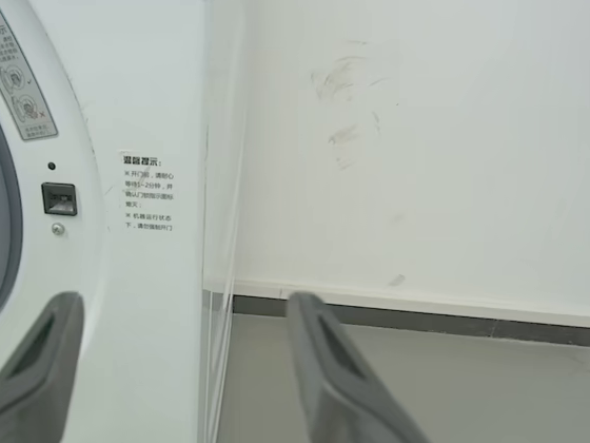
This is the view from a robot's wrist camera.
(1) Which has the larger distance to the camera, the surface at 78,223 or the surface at 543,80?
Solution: the surface at 543,80
(2) the depth at the surface at 526,313, in cm? No need to be exact. Don't use digits.
Solution: one hundred five centimetres
(3) Of the surface at 338,236 and the surface at 378,413, which lies nearer to the camera?
Solution: the surface at 378,413
(4) Please report the distance between the lens and the surface at 120,261. Give it in cm. No need to be exact. Don't use digits.
Solution: thirty-two centimetres
